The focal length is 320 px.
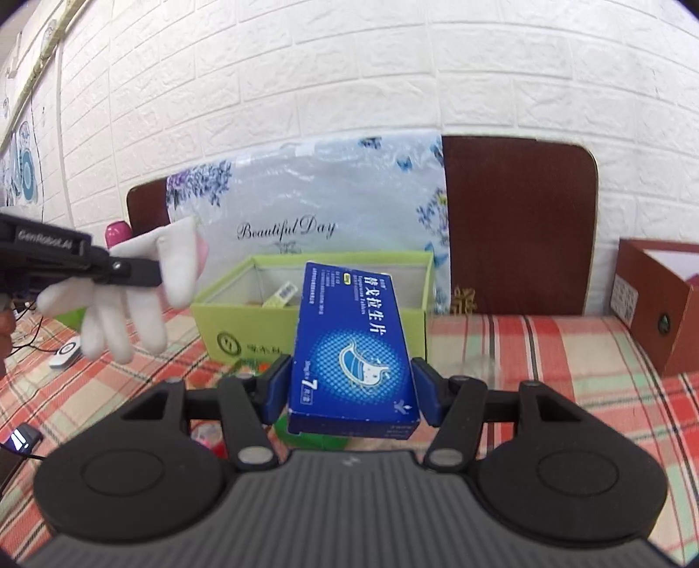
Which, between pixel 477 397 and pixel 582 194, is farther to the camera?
pixel 582 194

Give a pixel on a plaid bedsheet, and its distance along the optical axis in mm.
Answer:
(524, 350), 332 mm

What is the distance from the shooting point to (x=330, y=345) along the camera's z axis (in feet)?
0.434

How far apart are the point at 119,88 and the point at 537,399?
2.794ft

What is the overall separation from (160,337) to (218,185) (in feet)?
1.204

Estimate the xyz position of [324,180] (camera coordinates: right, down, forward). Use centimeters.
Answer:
(-3.5, -14.1, 43.2)

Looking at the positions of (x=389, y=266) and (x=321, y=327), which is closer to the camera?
(x=321, y=327)

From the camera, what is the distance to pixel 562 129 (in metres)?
0.327

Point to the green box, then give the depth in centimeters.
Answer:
[245, 332], 35.3 centimeters

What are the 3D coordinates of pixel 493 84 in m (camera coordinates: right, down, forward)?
(0.187, -0.258, 0.336)

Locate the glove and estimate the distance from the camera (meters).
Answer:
[118, 323], 0.174 meters

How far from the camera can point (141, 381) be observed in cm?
36.1

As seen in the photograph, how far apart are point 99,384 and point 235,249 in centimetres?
31.5

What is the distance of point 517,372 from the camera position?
1.003 ft

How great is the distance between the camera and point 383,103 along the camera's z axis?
390mm

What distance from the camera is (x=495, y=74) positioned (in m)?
0.329

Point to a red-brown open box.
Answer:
(655, 302)

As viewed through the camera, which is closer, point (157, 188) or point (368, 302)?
point (368, 302)

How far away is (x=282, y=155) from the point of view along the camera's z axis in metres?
0.438

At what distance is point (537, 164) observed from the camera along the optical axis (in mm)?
341

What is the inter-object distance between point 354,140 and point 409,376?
362 mm

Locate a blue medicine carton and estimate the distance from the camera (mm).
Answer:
(350, 341), 136 mm
